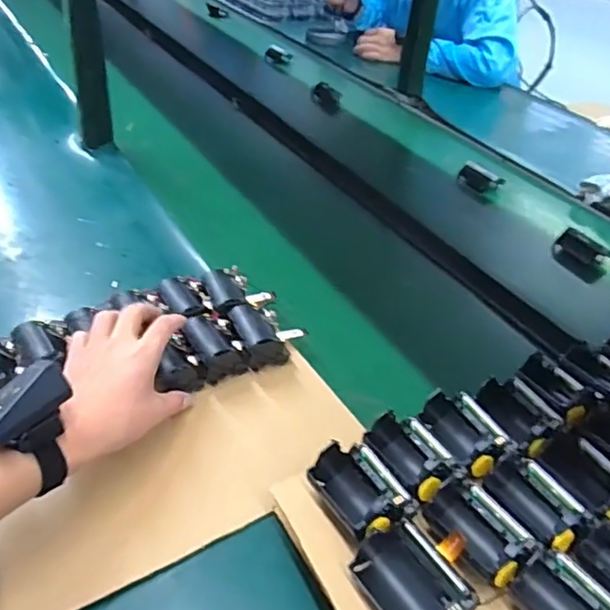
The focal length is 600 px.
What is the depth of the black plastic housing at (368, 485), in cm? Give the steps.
Edges: (323, 449), (390, 526)
Physical size: about 7.6 cm
Size in the image = sqrt((390 - 323)^2 + (526 - 449)^2) = 102 px
Distance from the camera = focal length * physical size / size in the image = 600 * 7.6 / 102 = 44.7 cm
